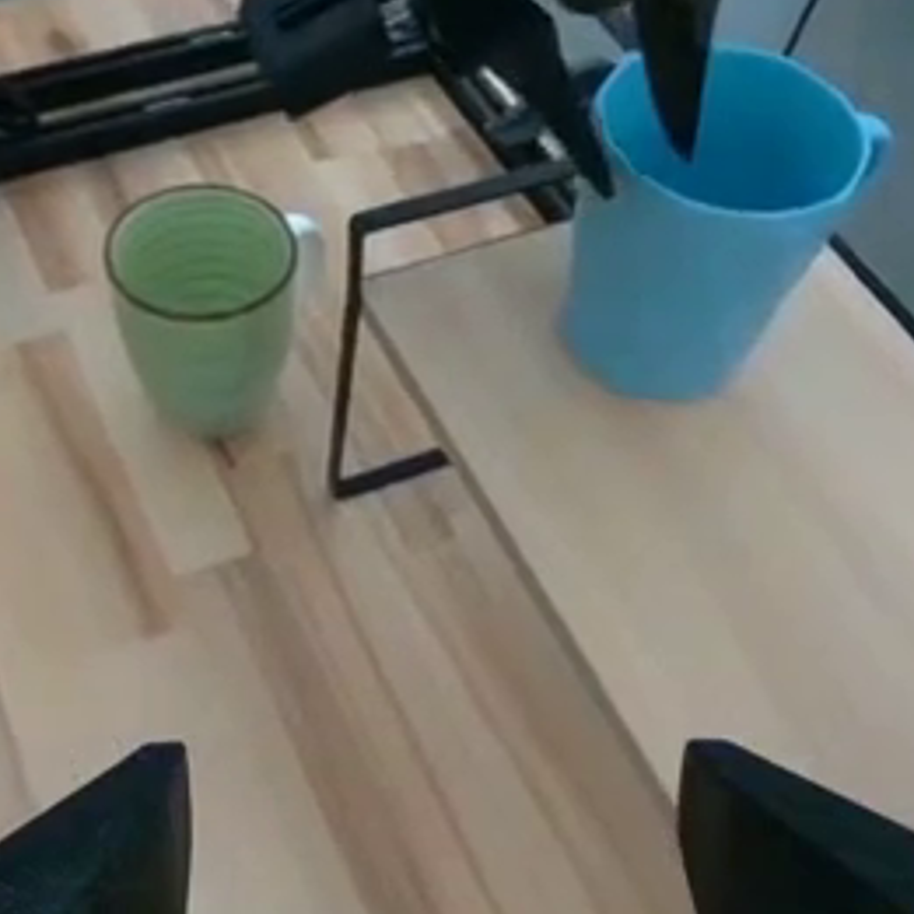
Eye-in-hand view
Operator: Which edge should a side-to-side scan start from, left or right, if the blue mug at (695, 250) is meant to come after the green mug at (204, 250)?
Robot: Left
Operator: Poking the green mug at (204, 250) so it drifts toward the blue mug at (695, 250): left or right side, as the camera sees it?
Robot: Left
